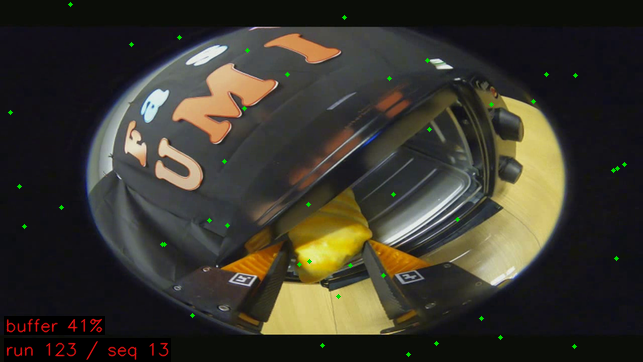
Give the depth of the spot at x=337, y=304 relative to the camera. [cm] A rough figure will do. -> 22
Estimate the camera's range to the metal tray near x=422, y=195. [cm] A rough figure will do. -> 18
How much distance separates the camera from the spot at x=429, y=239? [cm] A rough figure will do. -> 16
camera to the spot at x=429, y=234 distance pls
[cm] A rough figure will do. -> 16
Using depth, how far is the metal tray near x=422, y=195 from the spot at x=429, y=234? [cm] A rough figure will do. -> 6
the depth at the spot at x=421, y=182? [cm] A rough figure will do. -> 19
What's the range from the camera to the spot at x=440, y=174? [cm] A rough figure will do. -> 17
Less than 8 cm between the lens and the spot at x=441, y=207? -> Nope
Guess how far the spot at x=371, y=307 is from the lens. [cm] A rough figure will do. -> 17
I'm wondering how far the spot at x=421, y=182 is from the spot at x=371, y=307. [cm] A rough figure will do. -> 22
